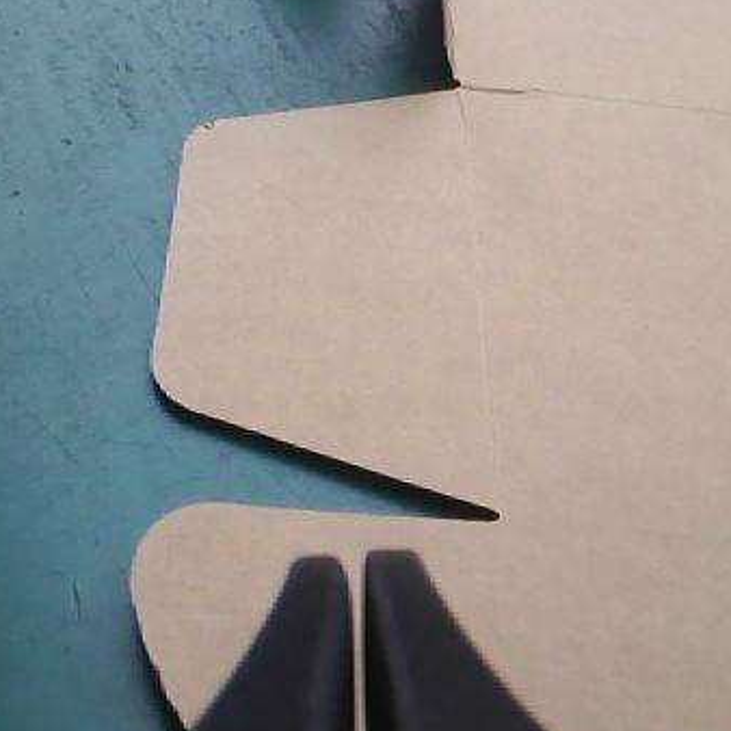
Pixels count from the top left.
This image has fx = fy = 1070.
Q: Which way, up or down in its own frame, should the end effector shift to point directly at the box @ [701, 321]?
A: down
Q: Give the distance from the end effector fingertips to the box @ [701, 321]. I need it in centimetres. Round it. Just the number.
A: 26
